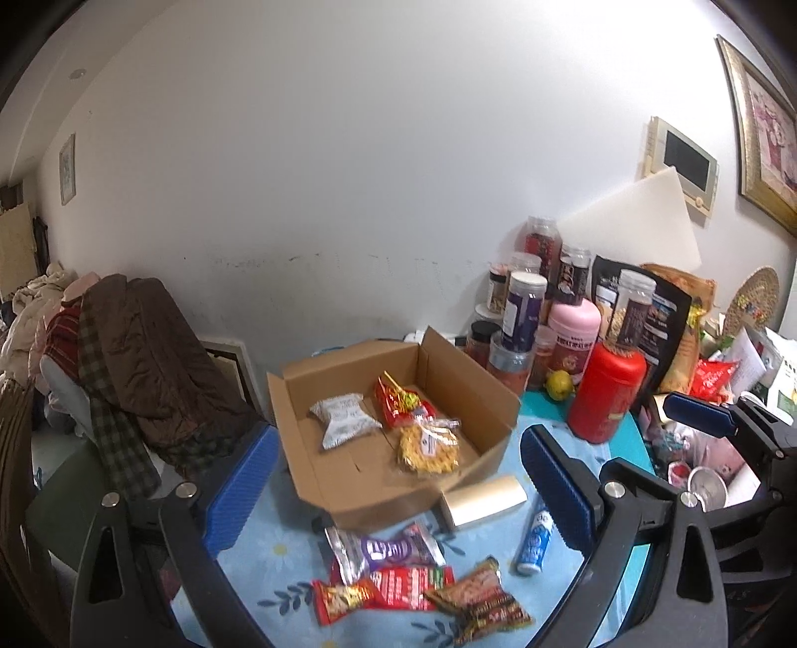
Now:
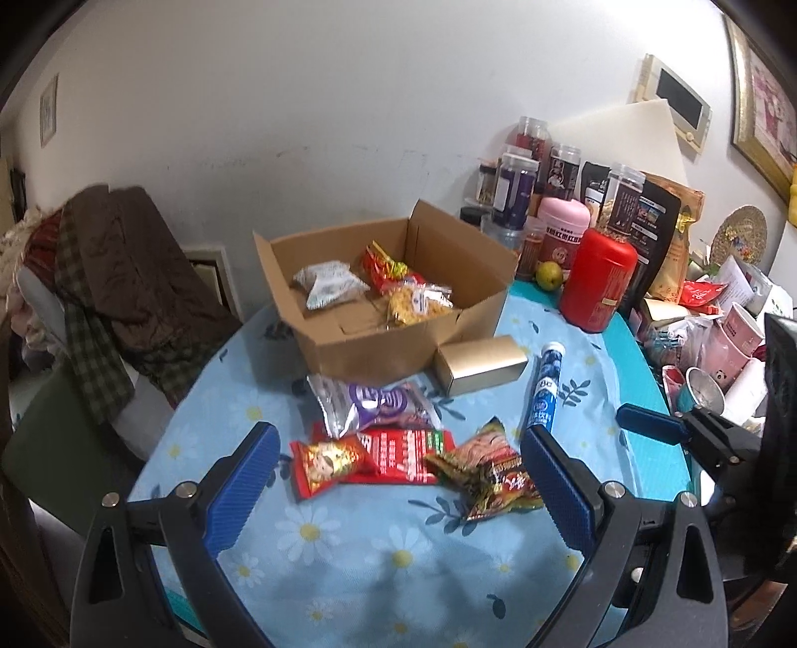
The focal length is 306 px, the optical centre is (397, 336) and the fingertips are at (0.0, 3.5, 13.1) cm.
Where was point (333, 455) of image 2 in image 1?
[347, 595]
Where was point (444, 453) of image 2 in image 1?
[442, 590]
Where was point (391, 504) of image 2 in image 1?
[396, 626]
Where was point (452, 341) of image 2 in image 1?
[455, 487]
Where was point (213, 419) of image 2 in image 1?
[244, 553]
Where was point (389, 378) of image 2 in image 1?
[398, 519]
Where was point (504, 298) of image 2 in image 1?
[508, 441]
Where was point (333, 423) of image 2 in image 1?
[347, 571]
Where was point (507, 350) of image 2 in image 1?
[507, 490]
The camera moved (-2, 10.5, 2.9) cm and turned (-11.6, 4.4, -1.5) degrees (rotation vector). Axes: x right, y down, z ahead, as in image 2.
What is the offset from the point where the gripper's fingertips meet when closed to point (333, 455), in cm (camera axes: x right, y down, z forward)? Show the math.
In image 1: (347, 595)
Lens distortion: too large to triangulate
Estimated depth ≈ 21.9 cm
Right of the camera ≈ -4.9 cm
Down from the camera ≈ 9.1 cm
Offset = (right, down, depth) - fingertips = (-4.9, 9.1, 21.9) - (0.0, 3.5, 13.1) = (-4.9, 5.6, 8.8) cm
Is that point where the fingertips would close? no
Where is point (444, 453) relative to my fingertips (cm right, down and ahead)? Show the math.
In image 1: (442, 590)
Lens distortion: too large to triangulate
Estimated depth ≈ 24.1 cm
Right of the camera ≈ 3.9 cm
Down from the camera ≈ 9.8 cm
Offset = (right, down, depth) - fingertips = (3.9, 9.8, 24.1) - (0.0, 3.5, 13.1) = (3.9, 6.3, 11.0) cm
Is that point where the fingertips would close? no
